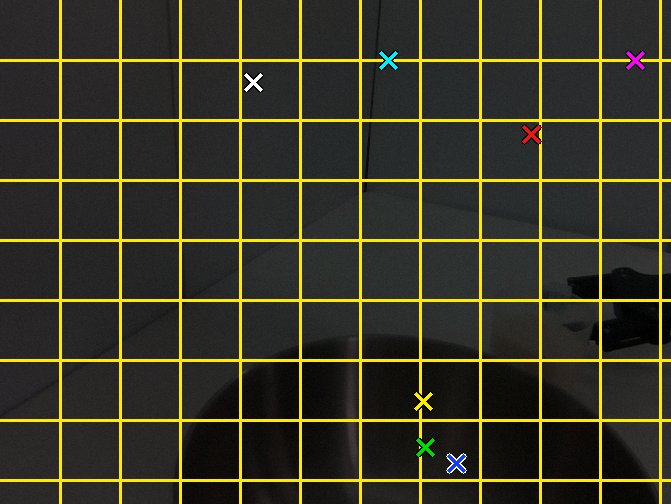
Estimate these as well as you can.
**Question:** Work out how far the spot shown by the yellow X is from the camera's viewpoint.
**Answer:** 40.0 centimetres.

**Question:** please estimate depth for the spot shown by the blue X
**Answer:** 39.2 centimetres.

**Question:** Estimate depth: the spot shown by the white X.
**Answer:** 61.8 centimetres.

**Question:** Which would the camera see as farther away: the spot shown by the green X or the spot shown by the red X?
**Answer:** The spot shown by the red X.

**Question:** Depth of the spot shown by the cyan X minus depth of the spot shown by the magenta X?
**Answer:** 13.0 centimetres.

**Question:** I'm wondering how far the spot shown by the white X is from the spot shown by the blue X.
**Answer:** 40.0 centimetres.

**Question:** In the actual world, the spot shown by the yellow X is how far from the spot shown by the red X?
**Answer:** 49.9 centimetres.

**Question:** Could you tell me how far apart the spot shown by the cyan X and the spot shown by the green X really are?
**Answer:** 58.1 centimetres.

